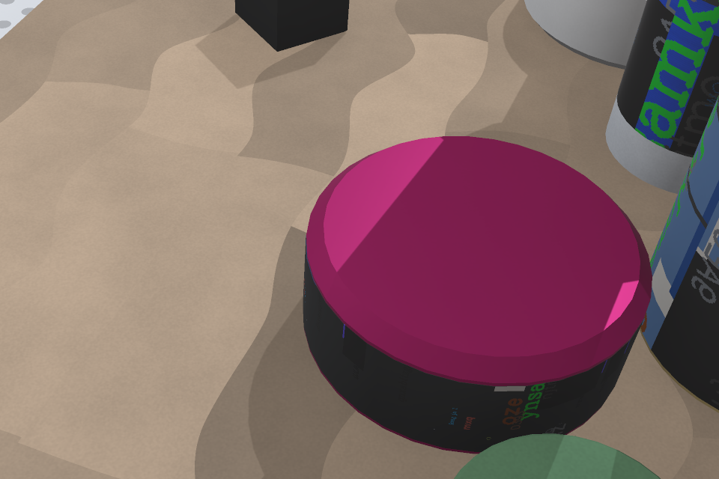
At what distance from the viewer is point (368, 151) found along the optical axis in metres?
0.300

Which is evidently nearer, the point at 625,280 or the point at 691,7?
the point at 625,280

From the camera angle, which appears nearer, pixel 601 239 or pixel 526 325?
pixel 526 325

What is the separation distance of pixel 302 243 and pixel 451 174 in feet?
0.171

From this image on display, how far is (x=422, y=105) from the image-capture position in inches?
12.63

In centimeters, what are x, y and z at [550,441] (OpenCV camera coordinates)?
(3.9, 4.1, 18.9)

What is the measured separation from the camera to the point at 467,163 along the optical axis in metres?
0.243

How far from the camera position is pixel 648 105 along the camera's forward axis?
0.285 metres

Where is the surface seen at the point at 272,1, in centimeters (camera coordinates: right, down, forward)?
(-3.1, -8.5, 32.6)

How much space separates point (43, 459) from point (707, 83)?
0.678 ft

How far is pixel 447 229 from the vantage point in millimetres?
224

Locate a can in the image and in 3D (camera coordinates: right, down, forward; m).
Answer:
[471, 291], at (0.025, 0.012, 0.210)

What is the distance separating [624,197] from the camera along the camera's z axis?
29.3cm

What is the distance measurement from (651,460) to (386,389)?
0.225ft

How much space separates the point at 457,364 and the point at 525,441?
0.84 inches

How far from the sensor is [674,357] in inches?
9.13

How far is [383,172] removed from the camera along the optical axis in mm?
238

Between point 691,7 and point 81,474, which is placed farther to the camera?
point 691,7
